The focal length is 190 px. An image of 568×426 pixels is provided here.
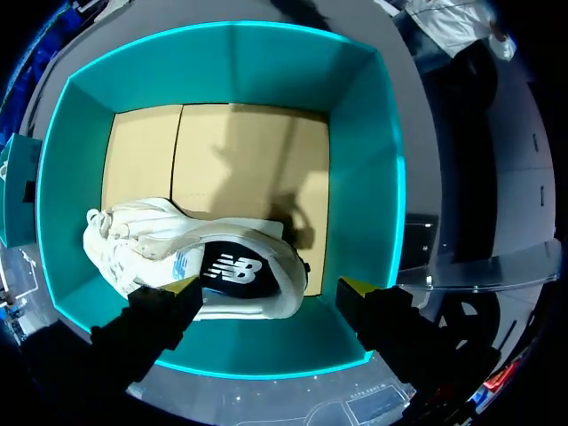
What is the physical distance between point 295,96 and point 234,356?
0.30 metres

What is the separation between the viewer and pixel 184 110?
0.714 ft

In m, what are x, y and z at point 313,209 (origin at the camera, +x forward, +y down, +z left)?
(0.248, -0.005, -0.047)

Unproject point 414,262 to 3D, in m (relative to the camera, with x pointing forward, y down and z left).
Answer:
(0.283, 0.096, -0.263)

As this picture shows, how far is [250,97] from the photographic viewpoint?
8.34 inches

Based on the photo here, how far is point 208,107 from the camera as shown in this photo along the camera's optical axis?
22.3 cm

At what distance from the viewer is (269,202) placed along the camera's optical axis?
240 mm

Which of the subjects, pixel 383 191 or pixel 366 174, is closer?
pixel 383 191

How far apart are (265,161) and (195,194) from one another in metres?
0.10

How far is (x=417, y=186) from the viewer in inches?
10.97

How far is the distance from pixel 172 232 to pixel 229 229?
52mm

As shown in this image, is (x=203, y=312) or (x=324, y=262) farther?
(x=324, y=262)

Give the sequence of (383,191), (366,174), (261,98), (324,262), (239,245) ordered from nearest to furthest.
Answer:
1. (383,191)
2. (366,174)
3. (239,245)
4. (261,98)
5. (324,262)

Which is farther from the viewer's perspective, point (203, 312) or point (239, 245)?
point (239, 245)

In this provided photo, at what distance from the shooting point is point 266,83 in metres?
0.18

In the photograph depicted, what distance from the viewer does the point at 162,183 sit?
0.22m

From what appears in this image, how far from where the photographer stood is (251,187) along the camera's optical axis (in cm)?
23.6

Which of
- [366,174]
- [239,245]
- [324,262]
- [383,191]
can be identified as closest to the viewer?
[383,191]

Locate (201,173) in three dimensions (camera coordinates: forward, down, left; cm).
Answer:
(22.6, -5.1, 10.0)

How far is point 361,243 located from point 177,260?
16.5 centimetres

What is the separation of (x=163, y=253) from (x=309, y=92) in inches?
9.18

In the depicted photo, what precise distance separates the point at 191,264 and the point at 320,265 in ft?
0.58

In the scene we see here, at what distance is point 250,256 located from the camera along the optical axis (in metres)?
0.19
